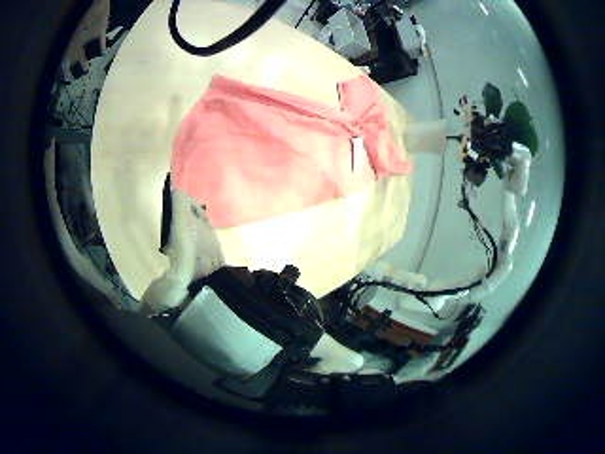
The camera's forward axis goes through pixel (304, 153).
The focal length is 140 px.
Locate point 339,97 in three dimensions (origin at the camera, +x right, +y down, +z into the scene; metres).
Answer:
(0.090, -0.146, 0.354)

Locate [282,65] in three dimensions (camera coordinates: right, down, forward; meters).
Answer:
(-0.045, -0.179, 0.261)

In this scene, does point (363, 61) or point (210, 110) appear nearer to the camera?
point (210, 110)

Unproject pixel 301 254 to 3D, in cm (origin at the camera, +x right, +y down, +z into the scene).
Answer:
(-0.8, 24.0, 29.5)

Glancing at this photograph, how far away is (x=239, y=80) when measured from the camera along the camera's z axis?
21.6 centimetres

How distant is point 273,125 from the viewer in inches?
8.55

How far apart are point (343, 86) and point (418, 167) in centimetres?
115.4

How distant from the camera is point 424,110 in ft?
3.349

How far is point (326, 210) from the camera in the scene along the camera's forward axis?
1.097 ft

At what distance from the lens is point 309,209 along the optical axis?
305 millimetres

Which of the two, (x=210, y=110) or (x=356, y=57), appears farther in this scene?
(x=356, y=57)

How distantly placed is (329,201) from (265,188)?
0.572ft

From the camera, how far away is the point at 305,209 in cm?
29.9

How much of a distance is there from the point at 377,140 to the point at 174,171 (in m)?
0.456

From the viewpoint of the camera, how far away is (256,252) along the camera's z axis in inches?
9.25

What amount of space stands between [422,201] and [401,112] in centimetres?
89.2

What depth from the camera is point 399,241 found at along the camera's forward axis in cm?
106.9

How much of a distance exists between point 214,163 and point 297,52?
28.6cm

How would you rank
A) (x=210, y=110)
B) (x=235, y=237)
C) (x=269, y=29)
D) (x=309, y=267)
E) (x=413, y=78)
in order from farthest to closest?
(x=413, y=78)
(x=309, y=267)
(x=269, y=29)
(x=235, y=237)
(x=210, y=110)

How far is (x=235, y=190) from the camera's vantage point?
0.707 ft

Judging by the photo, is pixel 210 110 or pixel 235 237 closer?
pixel 210 110

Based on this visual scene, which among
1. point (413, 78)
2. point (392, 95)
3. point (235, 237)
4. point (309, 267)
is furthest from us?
point (392, 95)

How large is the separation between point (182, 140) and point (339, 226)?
1.326 ft
